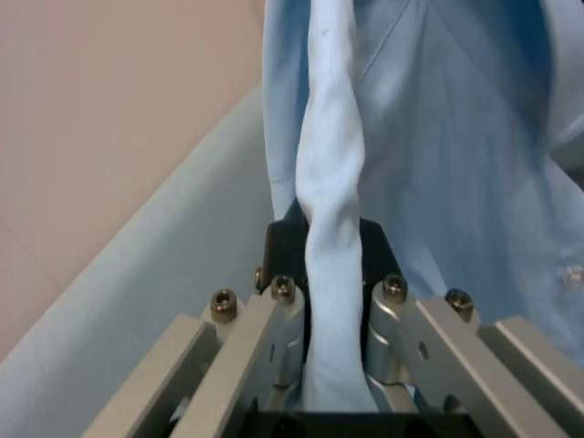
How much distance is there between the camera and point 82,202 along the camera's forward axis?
48.7 cm

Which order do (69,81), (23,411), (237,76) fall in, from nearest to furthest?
(23,411), (69,81), (237,76)

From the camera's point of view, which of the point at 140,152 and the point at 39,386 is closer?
the point at 39,386

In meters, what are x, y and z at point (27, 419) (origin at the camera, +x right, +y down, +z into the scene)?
(-0.307, 0.175, 0.349)

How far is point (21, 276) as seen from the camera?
42.2cm

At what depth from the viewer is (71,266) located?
1.553 ft

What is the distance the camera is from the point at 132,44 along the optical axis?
0.562m

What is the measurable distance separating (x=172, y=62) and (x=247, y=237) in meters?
0.323

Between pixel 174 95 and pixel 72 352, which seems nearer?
pixel 72 352

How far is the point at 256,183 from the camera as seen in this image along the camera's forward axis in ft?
2.096

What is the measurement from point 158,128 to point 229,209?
0.638 ft

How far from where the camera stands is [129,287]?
1.429 ft

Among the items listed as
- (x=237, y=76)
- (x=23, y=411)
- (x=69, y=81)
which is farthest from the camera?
(x=237, y=76)

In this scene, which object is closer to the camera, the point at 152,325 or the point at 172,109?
the point at 152,325

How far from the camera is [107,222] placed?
20.36 inches

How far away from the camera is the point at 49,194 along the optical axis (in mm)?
452

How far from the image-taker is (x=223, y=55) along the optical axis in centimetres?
74.2

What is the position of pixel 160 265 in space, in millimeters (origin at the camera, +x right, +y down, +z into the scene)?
(-203, 52, 469)

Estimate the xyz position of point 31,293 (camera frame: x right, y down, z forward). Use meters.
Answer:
(-0.375, 0.079, 0.431)

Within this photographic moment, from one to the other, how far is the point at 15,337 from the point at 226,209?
0.338m

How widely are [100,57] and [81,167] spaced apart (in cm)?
15.1

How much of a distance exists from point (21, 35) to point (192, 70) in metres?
0.295

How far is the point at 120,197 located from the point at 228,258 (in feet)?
0.690
